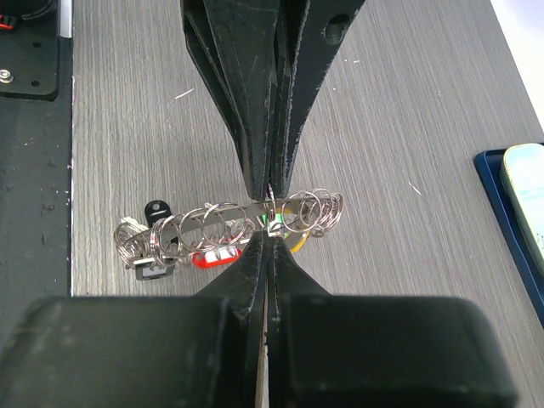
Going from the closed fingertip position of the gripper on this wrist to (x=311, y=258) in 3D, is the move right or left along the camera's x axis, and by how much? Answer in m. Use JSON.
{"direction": "right", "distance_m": 0.041}

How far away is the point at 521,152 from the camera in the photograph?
47.1 centimetres

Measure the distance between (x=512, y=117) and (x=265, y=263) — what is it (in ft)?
1.989

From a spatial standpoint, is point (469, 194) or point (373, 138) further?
point (469, 194)

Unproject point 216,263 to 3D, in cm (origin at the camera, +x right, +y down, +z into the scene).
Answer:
(-5.0, 5.3, 29.5)

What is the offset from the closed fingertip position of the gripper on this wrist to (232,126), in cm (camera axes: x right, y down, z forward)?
(-1.6, -5.3, 0.2)

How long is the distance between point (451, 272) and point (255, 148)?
1.183 feet

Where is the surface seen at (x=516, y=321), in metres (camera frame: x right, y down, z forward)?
(0.300, 0.146, 0.407)

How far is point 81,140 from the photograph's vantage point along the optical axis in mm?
287

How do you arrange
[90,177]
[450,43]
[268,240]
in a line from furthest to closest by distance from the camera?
1. [450,43]
2. [90,177]
3. [268,240]

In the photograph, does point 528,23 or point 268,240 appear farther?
point 528,23

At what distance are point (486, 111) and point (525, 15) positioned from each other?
0.851 feet

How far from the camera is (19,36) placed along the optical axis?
11.32 inches

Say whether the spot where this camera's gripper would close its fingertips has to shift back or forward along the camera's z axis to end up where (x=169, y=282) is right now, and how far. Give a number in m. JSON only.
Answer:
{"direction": "forward", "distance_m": 0.130}

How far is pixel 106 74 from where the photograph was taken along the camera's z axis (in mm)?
313

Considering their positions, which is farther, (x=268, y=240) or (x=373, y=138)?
(x=373, y=138)

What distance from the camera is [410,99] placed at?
1.507ft

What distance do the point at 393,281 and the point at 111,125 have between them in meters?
0.324

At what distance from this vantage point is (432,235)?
1.311ft

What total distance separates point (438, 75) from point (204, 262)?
44.7 cm

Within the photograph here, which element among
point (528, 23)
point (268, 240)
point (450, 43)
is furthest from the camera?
point (528, 23)

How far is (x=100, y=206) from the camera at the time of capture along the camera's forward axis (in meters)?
0.277

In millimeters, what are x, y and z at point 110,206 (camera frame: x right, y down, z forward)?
(-137, 2, 280)

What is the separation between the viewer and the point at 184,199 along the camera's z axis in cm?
30.4

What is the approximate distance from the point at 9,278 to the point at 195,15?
0.239 meters

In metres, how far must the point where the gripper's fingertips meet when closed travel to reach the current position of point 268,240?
0.013

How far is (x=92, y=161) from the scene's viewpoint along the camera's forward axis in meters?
0.285
